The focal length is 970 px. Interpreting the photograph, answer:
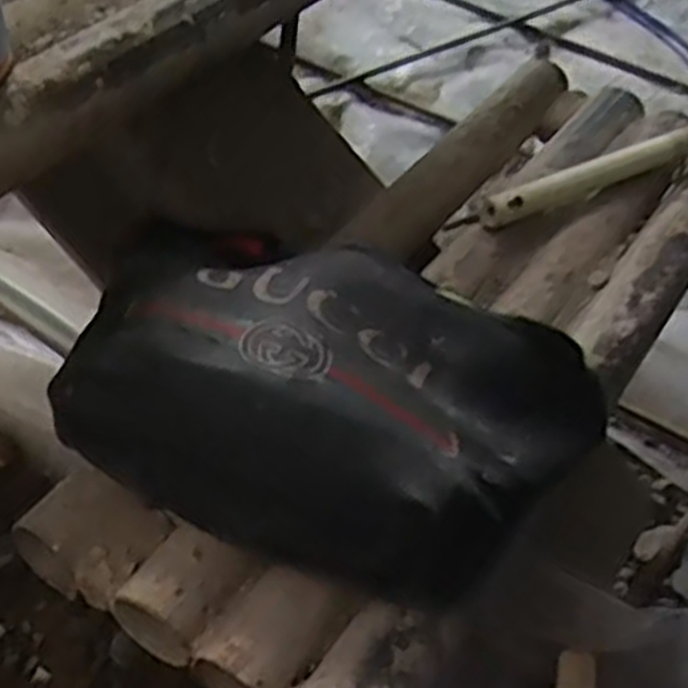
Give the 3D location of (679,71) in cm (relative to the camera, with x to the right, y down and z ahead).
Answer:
(43.2, -35.4, 128.1)

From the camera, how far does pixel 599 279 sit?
2.064 ft

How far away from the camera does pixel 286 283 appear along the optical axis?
47.8cm

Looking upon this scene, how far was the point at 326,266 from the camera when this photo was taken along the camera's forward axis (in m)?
0.495

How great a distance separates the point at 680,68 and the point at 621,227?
718 mm

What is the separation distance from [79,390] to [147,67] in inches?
6.49

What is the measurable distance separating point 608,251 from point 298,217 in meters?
0.209

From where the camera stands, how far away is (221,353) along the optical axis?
0.443 metres

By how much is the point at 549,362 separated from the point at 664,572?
36.6 centimetres

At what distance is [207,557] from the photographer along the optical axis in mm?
458

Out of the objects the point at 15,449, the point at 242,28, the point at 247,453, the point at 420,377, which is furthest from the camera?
the point at 15,449

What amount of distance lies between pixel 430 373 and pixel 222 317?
106 mm

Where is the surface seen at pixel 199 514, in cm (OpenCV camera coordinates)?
(-6.8, 8.0, 45.2)

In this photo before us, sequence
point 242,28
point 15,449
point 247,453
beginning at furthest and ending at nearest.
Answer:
1. point 15,449
2. point 242,28
3. point 247,453

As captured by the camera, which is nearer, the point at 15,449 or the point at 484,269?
the point at 484,269

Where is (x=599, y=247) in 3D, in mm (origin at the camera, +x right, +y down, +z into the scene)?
(168, -64, 654)

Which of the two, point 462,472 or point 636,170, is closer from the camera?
point 462,472

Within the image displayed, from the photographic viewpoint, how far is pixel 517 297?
0.608m

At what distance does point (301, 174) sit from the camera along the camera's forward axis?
0.667 metres

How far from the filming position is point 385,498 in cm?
41.0

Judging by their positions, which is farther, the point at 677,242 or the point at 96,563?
the point at 677,242

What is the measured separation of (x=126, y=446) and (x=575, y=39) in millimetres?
1070

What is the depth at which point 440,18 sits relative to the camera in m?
1.312
